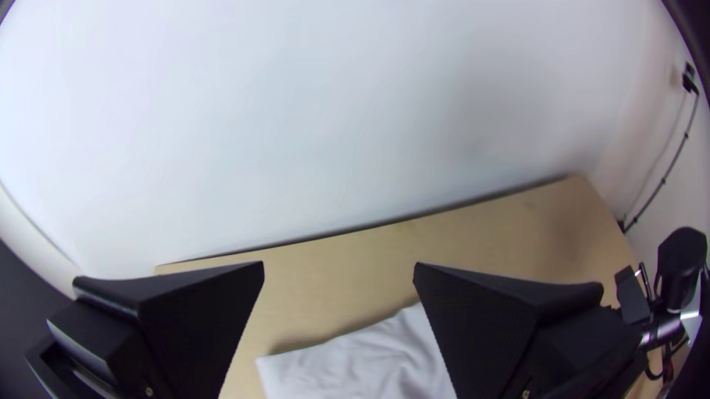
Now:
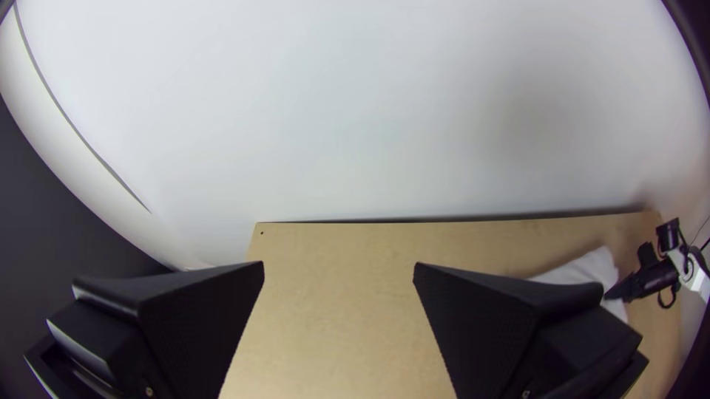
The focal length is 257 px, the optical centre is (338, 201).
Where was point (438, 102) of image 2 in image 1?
[239, 131]
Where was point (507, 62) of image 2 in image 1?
[293, 71]
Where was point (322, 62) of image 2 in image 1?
[140, 123]
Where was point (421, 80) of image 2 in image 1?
[215, 117]
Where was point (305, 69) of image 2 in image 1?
[131, 131]
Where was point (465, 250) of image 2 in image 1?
[326, 263]
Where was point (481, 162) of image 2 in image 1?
[312, 175]
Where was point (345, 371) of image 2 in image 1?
[230, 391]
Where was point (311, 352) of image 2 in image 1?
hidden
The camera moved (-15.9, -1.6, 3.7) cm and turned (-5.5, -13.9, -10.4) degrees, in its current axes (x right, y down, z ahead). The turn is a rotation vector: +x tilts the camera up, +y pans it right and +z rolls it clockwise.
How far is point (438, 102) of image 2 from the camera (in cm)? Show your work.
In image 1: (239, 131)
Lens distortion: too large to triangulate
Depth by eye ~ 28.9 cm
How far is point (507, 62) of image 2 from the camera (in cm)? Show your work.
In image 1: (293, 71)
Lens distortion: too large to triangulate
Depth by eye ~ 22.1 cm
